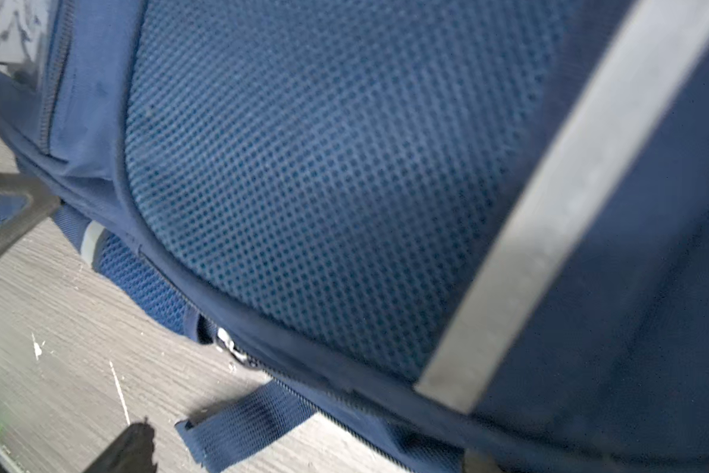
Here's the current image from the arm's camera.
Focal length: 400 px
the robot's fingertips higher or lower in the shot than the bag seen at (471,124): lower
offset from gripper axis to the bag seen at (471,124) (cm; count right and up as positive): [2.9, 6.9]
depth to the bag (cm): 7.1
